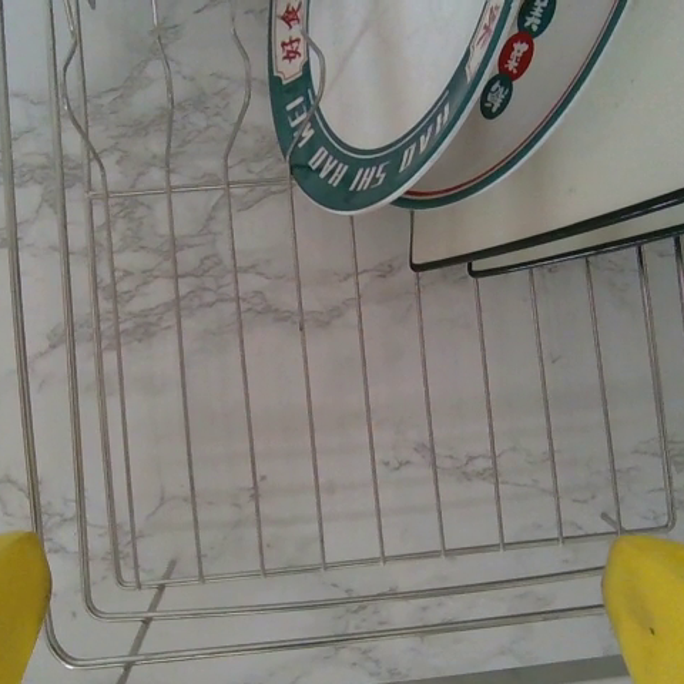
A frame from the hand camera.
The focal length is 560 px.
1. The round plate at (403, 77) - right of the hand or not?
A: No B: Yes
B
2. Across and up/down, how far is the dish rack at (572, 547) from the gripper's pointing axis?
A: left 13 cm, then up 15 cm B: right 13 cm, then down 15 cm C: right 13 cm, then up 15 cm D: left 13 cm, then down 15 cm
B
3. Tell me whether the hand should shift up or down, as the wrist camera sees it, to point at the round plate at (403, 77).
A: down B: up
B
